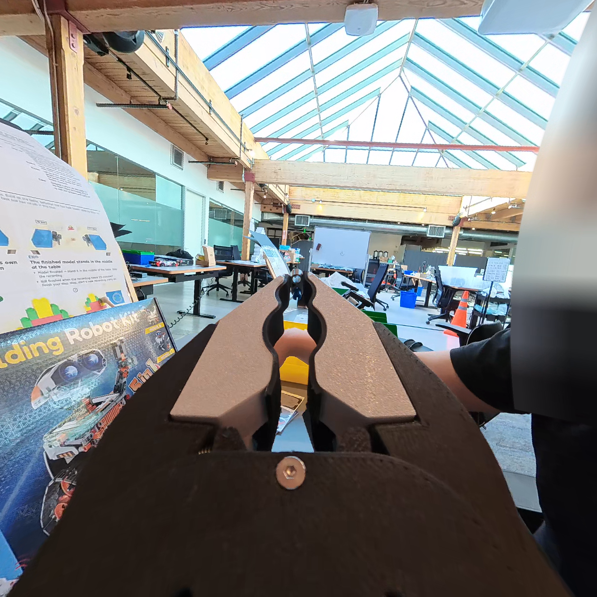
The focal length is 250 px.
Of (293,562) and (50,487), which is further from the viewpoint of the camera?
(50,487)

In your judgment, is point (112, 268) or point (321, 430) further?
point (112, 268)

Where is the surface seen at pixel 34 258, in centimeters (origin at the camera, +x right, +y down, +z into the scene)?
(-34.3, -5.2, 32.6)

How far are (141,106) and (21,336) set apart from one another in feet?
16.388

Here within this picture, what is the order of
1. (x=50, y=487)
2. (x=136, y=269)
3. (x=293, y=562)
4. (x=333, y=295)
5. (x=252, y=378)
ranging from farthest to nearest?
(x=136, y=269) > (x=50, y=487) > (x=333, y=295) > (x=252, y=378) > (x=293, y=562)

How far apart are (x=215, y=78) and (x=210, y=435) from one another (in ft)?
21.297

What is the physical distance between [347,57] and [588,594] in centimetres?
674.9

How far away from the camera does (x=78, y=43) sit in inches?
92.33

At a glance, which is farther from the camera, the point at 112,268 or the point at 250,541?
the point at 112,268

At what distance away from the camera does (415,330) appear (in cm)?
408.4

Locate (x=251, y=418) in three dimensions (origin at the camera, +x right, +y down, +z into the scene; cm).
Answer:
(-1.3, 3.3, 7.0)

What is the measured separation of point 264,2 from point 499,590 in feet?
9.850

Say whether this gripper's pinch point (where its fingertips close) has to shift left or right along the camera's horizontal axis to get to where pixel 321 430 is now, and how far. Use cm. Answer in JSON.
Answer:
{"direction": "right", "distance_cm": 3.7}

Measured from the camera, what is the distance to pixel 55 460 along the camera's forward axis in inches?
9.09

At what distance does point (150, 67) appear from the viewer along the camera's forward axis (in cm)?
320.1

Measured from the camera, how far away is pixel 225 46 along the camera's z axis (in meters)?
4.203

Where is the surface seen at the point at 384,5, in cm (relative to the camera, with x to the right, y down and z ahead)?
(64.1, -217.5, 186.1)

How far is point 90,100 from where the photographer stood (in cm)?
380.1

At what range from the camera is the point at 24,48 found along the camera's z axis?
2.984 meters

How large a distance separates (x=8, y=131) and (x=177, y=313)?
3.497 metres

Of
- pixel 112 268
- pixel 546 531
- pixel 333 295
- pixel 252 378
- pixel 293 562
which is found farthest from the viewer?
pixel 112 268

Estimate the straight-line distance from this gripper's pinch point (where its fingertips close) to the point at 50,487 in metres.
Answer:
0.294

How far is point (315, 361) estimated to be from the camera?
80mm

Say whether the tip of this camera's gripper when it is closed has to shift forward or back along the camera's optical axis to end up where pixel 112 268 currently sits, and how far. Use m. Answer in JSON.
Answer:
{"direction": "forward", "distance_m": 0.283}

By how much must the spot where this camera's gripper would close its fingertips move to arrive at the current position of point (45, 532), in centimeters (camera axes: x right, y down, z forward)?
(-21.3, 21.1, 5.9)

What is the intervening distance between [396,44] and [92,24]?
4.751 m

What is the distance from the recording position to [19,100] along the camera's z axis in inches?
117.47
